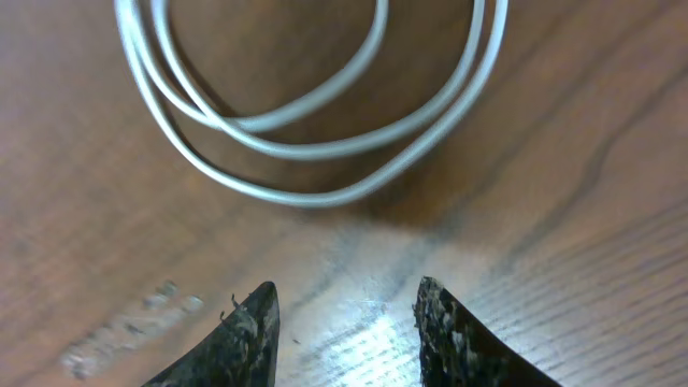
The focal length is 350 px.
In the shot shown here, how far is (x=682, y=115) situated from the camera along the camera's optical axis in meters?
0.10

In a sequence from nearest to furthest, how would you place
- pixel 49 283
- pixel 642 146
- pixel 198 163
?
pixel 642 146, pixel 198 163, pixel 49 283

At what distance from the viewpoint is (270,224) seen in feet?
0.43

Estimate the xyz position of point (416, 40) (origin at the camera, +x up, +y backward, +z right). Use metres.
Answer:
(0.049, -0.113, 0.025)

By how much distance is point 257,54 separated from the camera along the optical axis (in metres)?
0.12

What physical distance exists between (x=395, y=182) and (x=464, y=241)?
0.03 metres

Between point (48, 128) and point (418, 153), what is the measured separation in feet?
0.50

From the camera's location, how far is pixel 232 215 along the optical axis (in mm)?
135

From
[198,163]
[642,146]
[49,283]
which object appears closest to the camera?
[642,146]

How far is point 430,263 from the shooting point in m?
0.12

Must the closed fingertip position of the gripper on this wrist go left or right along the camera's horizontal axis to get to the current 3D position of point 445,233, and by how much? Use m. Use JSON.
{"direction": "right", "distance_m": 0.036}

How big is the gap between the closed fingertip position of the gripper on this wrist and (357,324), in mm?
41

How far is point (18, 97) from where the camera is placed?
5.74 inches

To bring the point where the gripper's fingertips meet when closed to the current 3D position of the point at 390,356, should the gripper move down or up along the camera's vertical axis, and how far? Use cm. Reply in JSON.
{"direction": "down", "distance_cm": 2.7}

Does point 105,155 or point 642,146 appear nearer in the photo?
point 642,146

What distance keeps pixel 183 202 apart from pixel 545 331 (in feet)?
0.47

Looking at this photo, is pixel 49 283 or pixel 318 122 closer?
pixel 318 122

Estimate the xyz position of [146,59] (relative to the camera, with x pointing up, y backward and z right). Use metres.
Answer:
(0.050, -0.130, -0.073)

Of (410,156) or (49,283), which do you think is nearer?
(410,156)

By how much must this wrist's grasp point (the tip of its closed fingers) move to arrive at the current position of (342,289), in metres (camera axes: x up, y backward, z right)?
(-0.002, -0.036, 0.001)

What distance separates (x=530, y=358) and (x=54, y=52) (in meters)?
0.22

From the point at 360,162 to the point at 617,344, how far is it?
0.346 ft

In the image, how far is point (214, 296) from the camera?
0.466ft

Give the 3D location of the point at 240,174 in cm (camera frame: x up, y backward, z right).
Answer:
(0.7, -13.2, -3.8)

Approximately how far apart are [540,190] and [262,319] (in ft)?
0.31

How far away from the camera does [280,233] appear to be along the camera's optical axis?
13.2 centimetres

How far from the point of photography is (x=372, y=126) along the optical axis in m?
0.12
